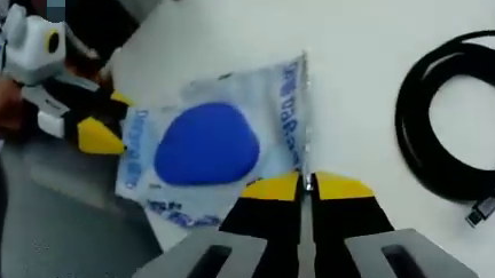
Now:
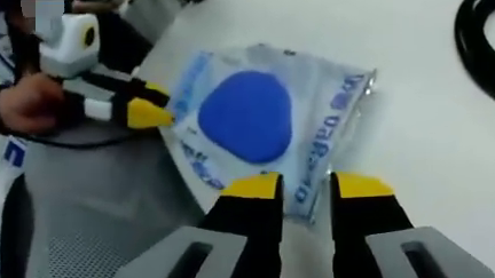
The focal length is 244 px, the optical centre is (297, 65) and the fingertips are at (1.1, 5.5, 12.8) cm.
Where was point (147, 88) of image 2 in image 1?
[111, 99]
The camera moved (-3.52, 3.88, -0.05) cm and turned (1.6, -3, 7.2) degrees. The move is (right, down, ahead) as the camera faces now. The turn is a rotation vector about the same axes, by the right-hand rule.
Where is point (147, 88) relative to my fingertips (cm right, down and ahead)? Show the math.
In image 1: (111, 99)
Lens distortion: too large to triangulate
Estimated depth ≈ 25.1 cm
Right of the camera ≈ -18.0 cm
Down from the camera ≈ 2.8 cm
Offset = (right, down, depth) − fingertips = (-18.0, 2.8, 25.1) − (1.1, 5.5, 12.8) = (-19.1, -2.7, 12.3) cm
Between the fingers? no
